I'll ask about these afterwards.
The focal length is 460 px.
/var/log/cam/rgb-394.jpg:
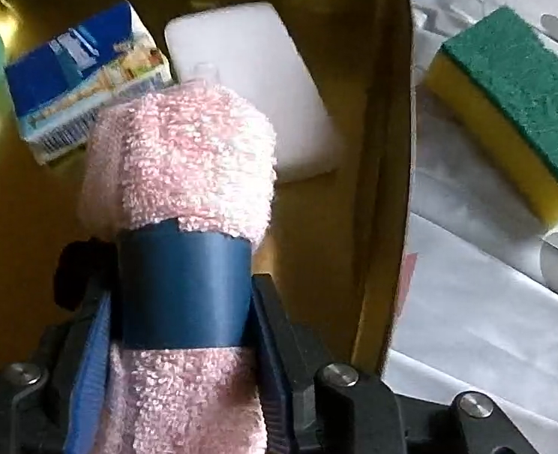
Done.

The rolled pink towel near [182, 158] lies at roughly 10.9 centimeters from the camera.
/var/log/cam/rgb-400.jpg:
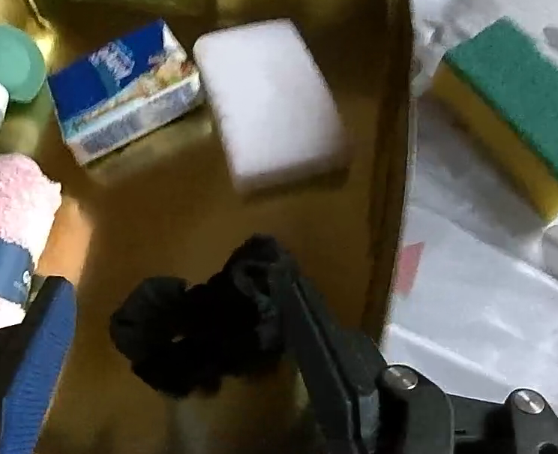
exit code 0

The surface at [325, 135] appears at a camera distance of 20.6 centimeters.
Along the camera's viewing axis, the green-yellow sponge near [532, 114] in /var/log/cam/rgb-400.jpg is 20.3 centimeters out.
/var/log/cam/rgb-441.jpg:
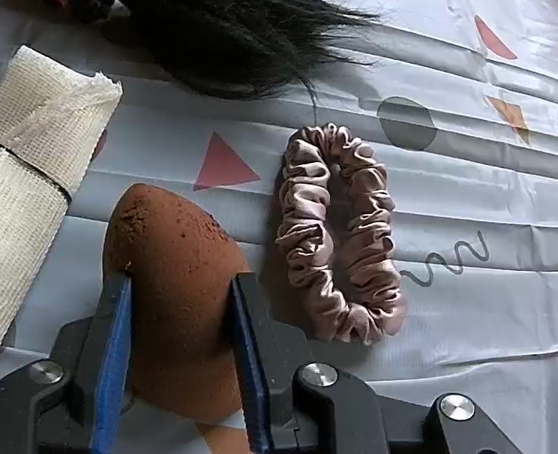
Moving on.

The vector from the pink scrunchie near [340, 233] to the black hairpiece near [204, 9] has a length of 10.5 centimeters.
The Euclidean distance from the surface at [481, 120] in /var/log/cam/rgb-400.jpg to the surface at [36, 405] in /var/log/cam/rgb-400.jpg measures 22.5 centimeters.
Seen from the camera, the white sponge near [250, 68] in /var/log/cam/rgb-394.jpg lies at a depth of 19.6 centimeters.
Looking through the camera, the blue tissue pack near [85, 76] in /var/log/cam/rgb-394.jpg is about 18.2 centimeters away.
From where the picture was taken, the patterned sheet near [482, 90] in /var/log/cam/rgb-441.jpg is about 23.4 centimeters away.
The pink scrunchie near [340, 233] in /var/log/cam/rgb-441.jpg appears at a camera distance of 17.3 centimeters.
